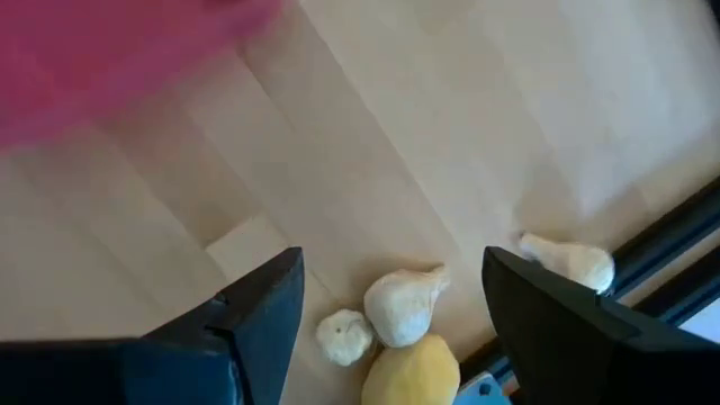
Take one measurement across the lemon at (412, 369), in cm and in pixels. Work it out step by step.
True size ≈ 5.9 cm
Opposite edges: (370, 369), (458, 369)
Apparent size = 458 − 370 = 88 px
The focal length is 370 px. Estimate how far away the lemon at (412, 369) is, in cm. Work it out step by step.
Depth = focal length × true size ÷ apparent size = 370 × 5.9 ÷ 88 = 24.8 cm
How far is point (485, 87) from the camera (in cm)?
24.7
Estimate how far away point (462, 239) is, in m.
0.266
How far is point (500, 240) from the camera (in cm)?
27.0
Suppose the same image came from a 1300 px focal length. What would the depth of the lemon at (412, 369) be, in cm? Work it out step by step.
Depth = focal length × true size ÷ apparent size = 1300 × 5.9 ÷ 88 = 87.2 cm
